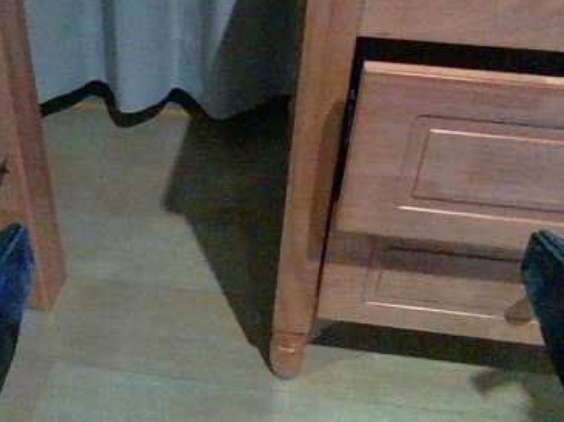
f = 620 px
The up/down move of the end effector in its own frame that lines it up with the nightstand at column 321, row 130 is 16 cm down.
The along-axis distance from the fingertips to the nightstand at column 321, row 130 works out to 30 cm.
